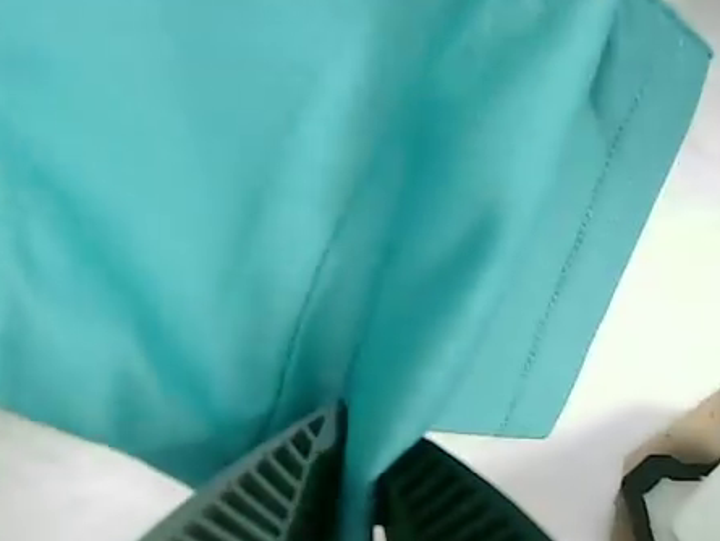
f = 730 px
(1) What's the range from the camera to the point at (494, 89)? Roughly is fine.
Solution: 141 millimeters from the camera.
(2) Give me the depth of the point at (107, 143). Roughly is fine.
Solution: Roughly 152 millimeters.
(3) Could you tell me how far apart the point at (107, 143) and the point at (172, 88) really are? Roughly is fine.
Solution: That's roughly 17 millimeters.
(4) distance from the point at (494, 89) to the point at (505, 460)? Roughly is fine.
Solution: roughly 123 millimeters
